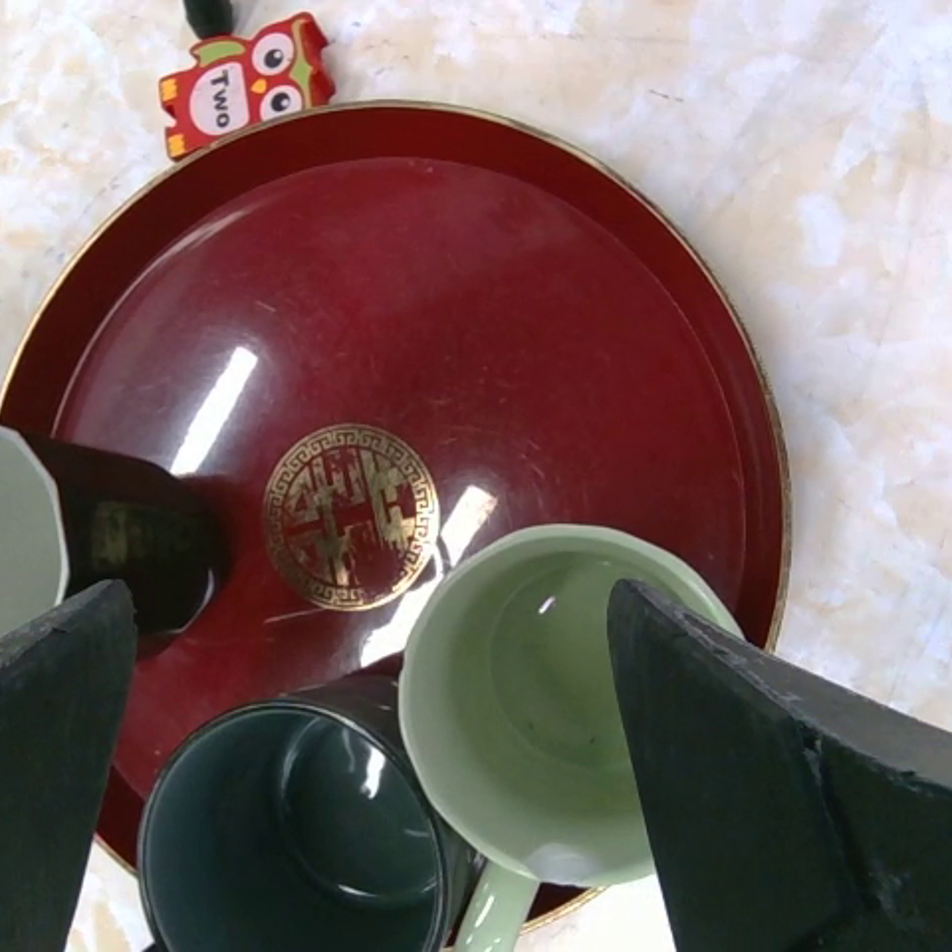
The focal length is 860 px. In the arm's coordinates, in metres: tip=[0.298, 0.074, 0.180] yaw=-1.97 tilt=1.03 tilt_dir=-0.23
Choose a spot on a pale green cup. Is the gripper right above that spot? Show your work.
Pale green cup: pixel (530, 613)
Going straight down, the gripper lands at: (462, 602)
Offset right in the image: about 0.009 m
Offset up in the image: about -0.004 m
Image right, in the arm's axes = (cos(yaw), sin(yaw)) = (cos(-1.97), sin(-1.97)) = (-0.389, -0.921)
Image up, in the arm's axes = (-sin(yaw), cos(yaw)) = (0.921, -0.389)
Move = offset right * image right + offset up * image up = 0.009 * (-0.389, -0.921) + (-0.004) * (0.921, -0.389) = (-0.007, -0.007) m
Target = tip + move = (0.298, 0.074) + (-0.007, -0.007) = (0.291, 0.067) m
Distance to move = sqrt((-0.007)^2 + (-0.007)^2) = 0.010 m
Lined up (within 0.02 m)? 0.010 < 0.02, so yes
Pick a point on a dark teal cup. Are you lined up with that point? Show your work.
Dark teal cup: pixel (302, 857)
Going straight down, the gripper lands at: (462, 602)
Offset right in the image: about -0.074 m
Offset up in the image: about -0.091 m
Image right, in the arm's axes = (cos(yaw), sin(yaw)) = (cos(-1.97), sin(-1.97)) = (-0.389, -0.921)
Image up, in the arm's axes = (-sin(yaw), cos(yaw)) = (0.921, -0.389)
Move = offset right * image right + offset up * image up = -0.074 * (-0.389, -0.921) + (-0.091) * (0.921, -0.389) = (-0.055, 0.104) m
Target = tip + move = (0.298, 0.074) + (-0.055, 0.104) = (0.243, 0.178) m
Distance to move = sqrt((-0.055)^2 + 0.104^2) = 0.118 m
Lined up (within 0.02 m)? 0.118 >= 0.02, so no
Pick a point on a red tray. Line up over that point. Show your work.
Red tray: pixel (389, 322)
Going straight down, the gripper lands at: (462, 602)
Offset right in the image: about -0.042 m
Offset up in the image: about 0.106 m
Image right, in the arm's axes = (cos(yaw), sin(yaw)) = (cos(-1.97), sin(-1.97)) = (-0.389, -0.921)
Image up, in the arm's axes = (-sin(yaw), cos(yaw)) = (0.921, -0.389)
Move = offset right * image right + offset up * image up = -0.042 * (-0.389, -0.921) + 0.106 * (0.921, -0.389) = (0.114, -0.003) m
Target = tip + move = (0.298, 0.074) + (0.114, -0.003) = (0.412, 0.071) m
Distance to move = sqrt(0.114^2 + (-0.003)^2) = 0.114 m
Lined up before moving (within 0.02 m)? 0.114 >= 0.02, so no
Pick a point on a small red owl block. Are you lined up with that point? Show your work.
Small red owl block: pixel (254, 80)
Going straight down, the gripper lands at: (462, 602)
Offset right in the image: about -0.093 m
Offset up in the image: about 0.204 m
Image right, in the arm's axes = (cos(yaw), sin(yaw)) = (cos(-1.97), sin(-1.97)) = (-0.389, -0.921)
Image up, in the arm's axes = (-sin(yaw), cos(yaw)) = (0.921, -0.389)
Move = offset right * image right + offset up * image up = -0.093 * (-0.389, -0.921) + 0.204 * (0.921, -0.389) = (0.224, 0.006) m
Target = tip + move = (0.298, 0.074) + (0.224, 0.006) = (0.522, 0.080) m
Distance to move = sqrt(0.224^2 + 0.006^2) = 0.224 m
Lined up (within 0.02 m)? 0.224 >= 0.02, so no
